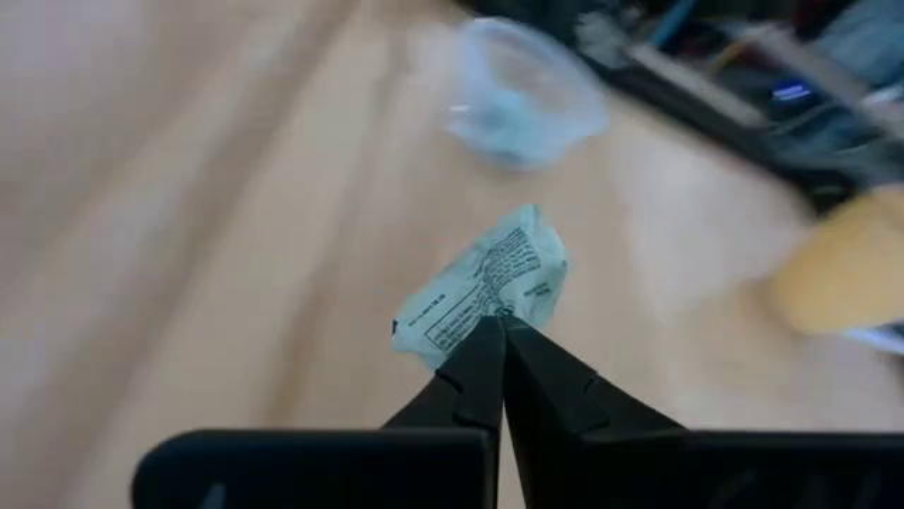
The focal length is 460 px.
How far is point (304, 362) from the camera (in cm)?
16.7
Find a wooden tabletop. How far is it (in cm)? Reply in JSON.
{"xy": [185, 212], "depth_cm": 17.9}
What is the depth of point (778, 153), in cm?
55.0
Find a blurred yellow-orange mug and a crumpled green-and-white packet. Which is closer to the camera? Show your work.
Blurred yellow-orange mug: at (846, 269), depth ≈ 31.3 cm
Crumpled green-and-white packet: at (488, 296), depth ≈ 11.6 cm
Comparison: 11.6 < 31.3
Answer: crumpled green-and-white packet
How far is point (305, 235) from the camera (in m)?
0.199
